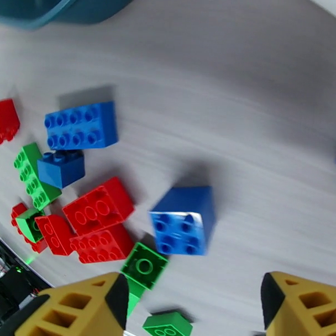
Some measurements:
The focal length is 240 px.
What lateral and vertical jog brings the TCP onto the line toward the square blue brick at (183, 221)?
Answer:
left 0.011 m; up 0.000 m
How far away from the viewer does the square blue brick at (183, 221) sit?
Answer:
roughly 0.129 m
